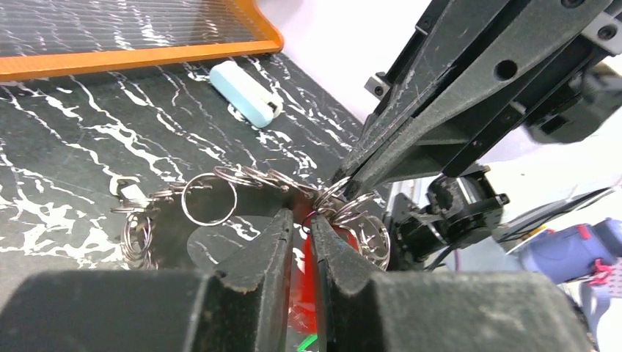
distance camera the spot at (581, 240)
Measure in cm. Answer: About 62.7 centimetres.
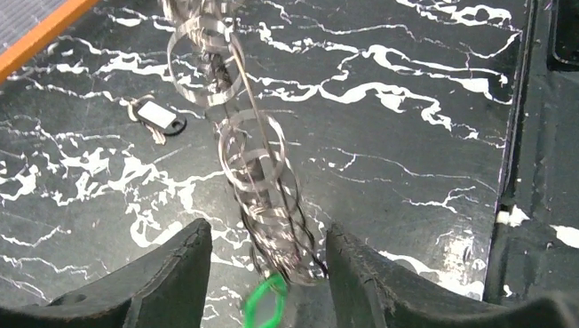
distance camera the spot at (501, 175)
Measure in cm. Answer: About 24.7 centimetres.
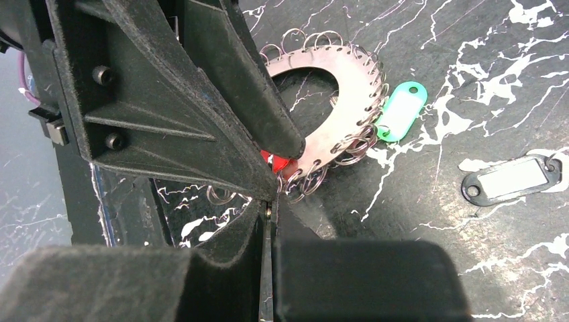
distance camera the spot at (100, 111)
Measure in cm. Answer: About 10.9 centimetres.
